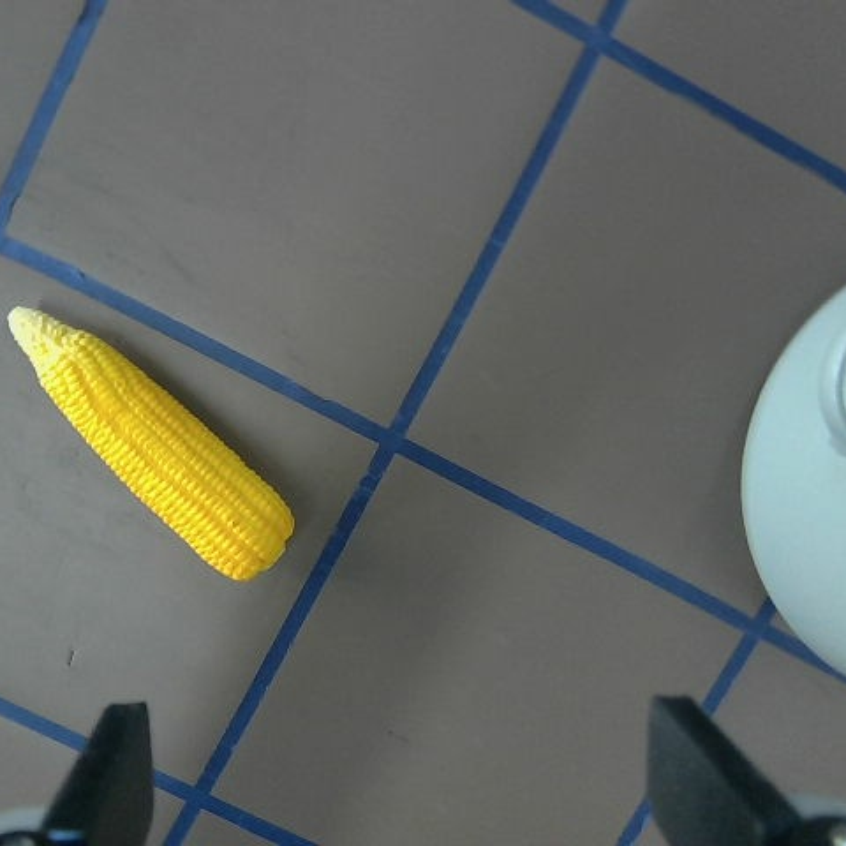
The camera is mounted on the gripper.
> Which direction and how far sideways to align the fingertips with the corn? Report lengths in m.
0.08 m to the left to line up with the corn.
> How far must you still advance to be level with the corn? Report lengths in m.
Estimated 0.25 m.
